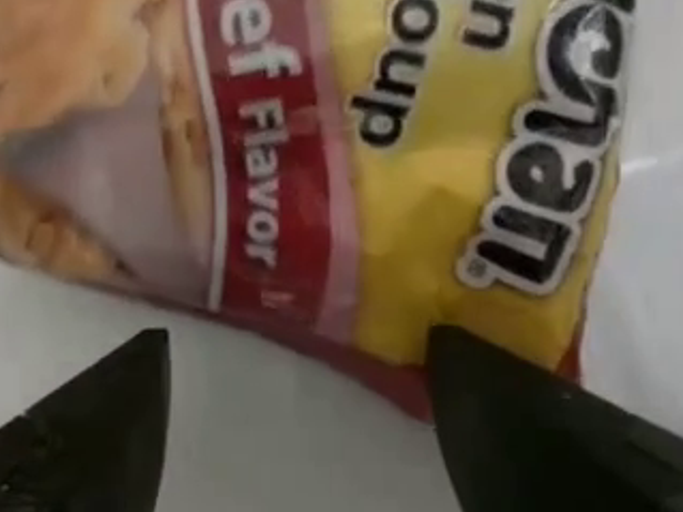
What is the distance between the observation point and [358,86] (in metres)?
0.089

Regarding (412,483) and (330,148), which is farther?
(412,483)

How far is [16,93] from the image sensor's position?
0.292 feet

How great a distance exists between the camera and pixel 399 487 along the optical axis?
125mm

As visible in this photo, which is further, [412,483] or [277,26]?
[412,483]

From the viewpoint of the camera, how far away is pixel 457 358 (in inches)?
3.80

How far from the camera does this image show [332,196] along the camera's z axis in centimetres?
9.2

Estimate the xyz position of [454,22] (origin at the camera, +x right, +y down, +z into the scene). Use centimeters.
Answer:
(1.4, -2.9, 8.8)

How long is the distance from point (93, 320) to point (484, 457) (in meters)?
0.080

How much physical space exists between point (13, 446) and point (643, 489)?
0.056 meters

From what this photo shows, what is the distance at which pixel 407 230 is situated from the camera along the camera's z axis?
0.094 metres

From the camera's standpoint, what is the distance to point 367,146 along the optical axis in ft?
0.298

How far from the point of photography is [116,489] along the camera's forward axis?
0.237 ft

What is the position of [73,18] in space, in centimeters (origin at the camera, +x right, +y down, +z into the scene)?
(-3.6, -3.2, 8.9)

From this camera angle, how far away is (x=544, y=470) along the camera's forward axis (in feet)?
0.257

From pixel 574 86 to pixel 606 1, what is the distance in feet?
0.036

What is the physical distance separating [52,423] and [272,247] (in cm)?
3.8

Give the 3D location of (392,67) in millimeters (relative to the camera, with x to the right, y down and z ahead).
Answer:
(6, -24, 88)

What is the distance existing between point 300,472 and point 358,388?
18 millimetres

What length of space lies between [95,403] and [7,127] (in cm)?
4.2
